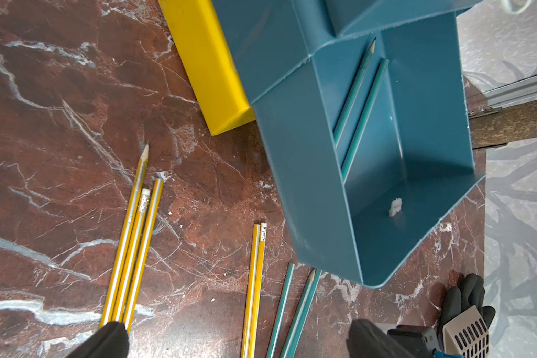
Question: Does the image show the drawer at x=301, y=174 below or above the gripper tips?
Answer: In the image, the drawer at x=301, y=174 is above the gripper tips.

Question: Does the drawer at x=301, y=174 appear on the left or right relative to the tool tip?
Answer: right

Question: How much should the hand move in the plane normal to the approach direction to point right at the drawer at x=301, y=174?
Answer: Move the gripper 41 mm right and 35 mm up.

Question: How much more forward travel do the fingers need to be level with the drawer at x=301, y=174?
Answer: Around 78 mm forward.

